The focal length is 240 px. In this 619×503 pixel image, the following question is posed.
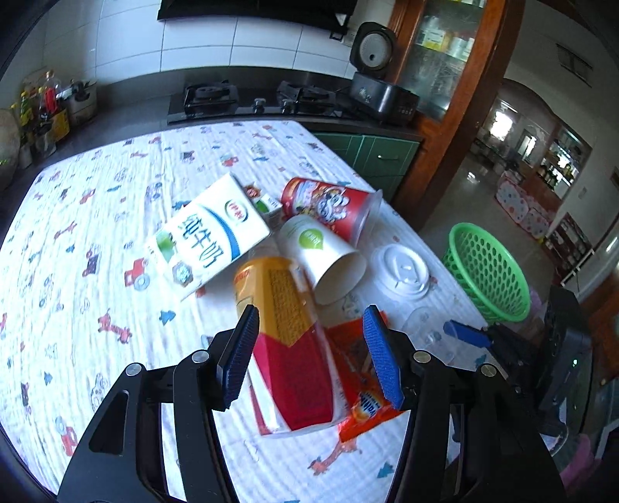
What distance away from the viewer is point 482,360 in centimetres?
23.2

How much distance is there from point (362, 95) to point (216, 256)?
3.395ft

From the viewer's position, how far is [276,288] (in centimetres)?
17.7

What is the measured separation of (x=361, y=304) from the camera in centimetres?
26.0

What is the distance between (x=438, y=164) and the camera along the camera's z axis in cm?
101.5

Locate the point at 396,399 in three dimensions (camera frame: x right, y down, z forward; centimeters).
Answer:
(3.0, 5.3, 6.8)

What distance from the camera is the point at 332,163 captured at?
47.6 centimetres

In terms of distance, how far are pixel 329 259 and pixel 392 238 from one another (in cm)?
18.3

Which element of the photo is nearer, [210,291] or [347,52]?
[210,291]

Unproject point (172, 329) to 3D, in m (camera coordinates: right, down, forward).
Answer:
(-0.133, 0.076, 0.191)

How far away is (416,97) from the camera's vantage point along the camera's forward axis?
84.3 centimetres

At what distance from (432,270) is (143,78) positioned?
1225 millimetres

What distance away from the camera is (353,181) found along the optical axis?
0.442m

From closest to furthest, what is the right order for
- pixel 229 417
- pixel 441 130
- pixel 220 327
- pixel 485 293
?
pixel 229 417
pixel 220 327
pixel 485 293
pixel 441 130

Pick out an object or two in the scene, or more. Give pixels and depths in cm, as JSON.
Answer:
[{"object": "yellow-red box", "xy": [288, 348], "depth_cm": 14.7}]

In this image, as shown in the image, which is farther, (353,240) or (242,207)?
(353,240)

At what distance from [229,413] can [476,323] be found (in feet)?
1.079

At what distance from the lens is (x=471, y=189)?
2869 mm
